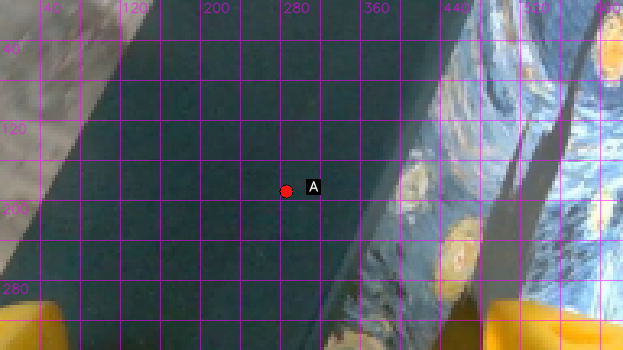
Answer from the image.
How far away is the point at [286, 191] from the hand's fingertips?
2.5 centimeters
